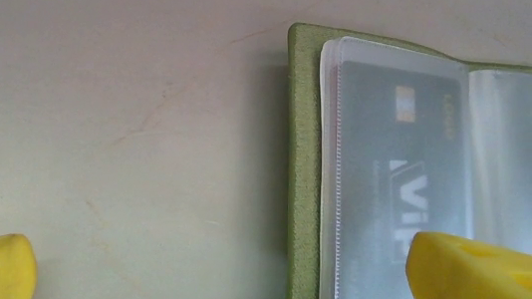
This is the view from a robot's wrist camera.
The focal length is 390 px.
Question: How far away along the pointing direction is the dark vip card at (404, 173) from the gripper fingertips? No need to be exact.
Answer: 3 cm.

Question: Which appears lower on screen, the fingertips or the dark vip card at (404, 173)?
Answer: The fingertips.

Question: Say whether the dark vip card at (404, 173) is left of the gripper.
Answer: No.

